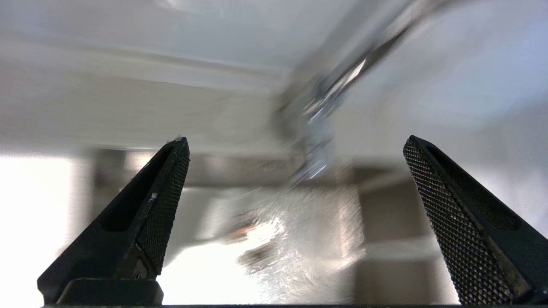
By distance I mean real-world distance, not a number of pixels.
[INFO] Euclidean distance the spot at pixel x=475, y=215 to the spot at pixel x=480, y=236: 6 mm.
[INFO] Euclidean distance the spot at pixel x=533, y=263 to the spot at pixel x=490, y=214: 14 mm.
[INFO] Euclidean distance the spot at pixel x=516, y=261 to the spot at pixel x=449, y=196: 23 mm.
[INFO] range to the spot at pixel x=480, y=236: 70 mm.
